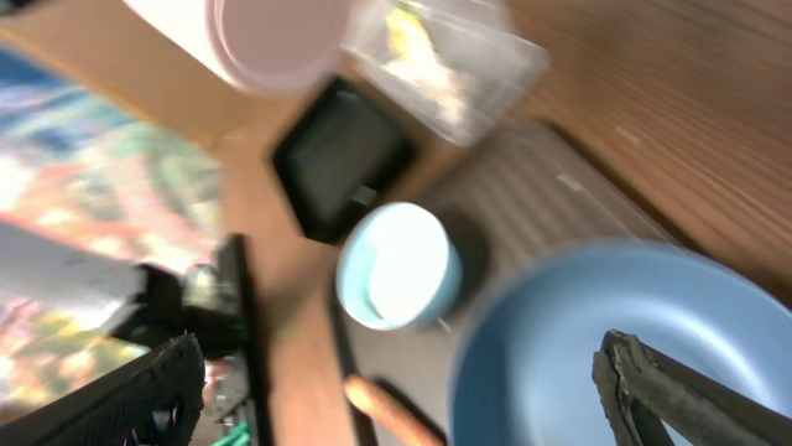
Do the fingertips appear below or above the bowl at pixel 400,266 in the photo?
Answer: below
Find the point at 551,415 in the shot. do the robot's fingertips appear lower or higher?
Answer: higher
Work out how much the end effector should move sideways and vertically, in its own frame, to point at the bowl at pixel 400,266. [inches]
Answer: 0.2 right, 5.6 down
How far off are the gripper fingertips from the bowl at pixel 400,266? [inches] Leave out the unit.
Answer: 12.5
